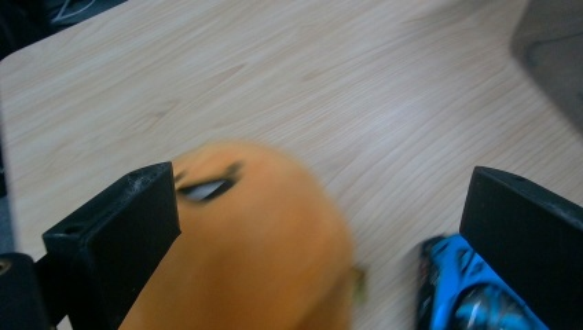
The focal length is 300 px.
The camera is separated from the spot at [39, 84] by 325 millimetres.
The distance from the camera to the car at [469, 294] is 159 millimetres.
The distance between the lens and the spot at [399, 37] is 286 millimetres.
